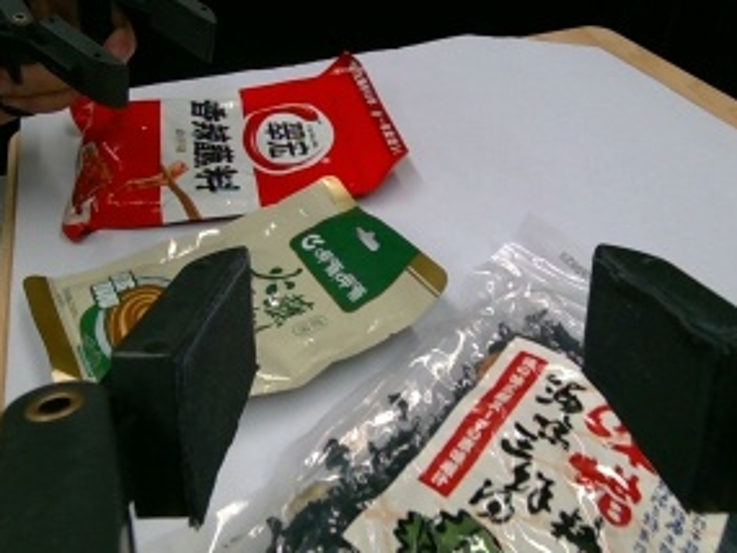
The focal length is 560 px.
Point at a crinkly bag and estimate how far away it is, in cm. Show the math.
Pixel: (192, 158)
Endpoints: (79, 169), (388, 119)
Apparent size = sqrt((388 - 79)^2 + (169 - 119)^2) = 313 px
Actual size: about 20.2 cm
Distance = focal length * actual size / apparent size = 560 * 20.2 / 313 = 36.1 cm
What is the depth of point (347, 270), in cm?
30.0
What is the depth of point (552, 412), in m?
0.227
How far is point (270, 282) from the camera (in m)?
0.299
